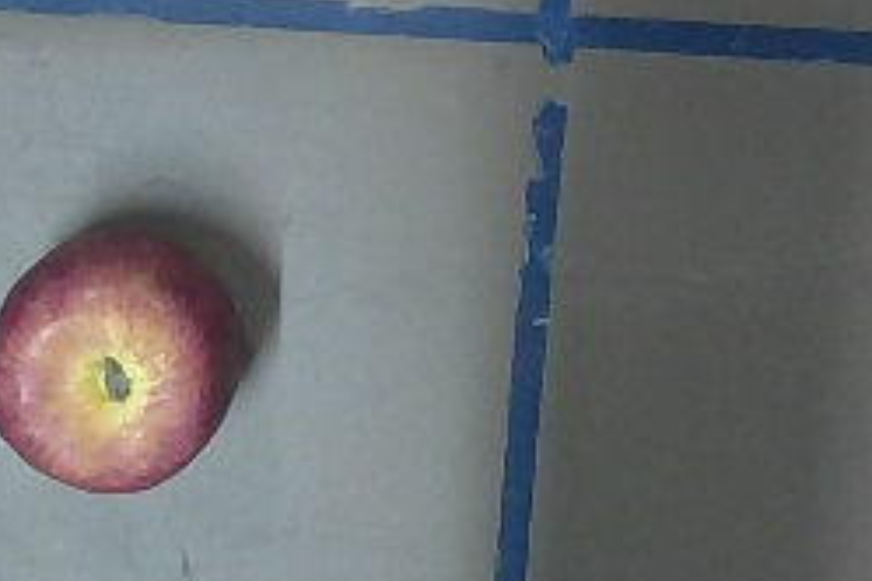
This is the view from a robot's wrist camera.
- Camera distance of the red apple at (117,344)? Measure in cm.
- 45.7 cm or so.
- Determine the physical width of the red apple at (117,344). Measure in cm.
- Best guess: 7.0 cm.
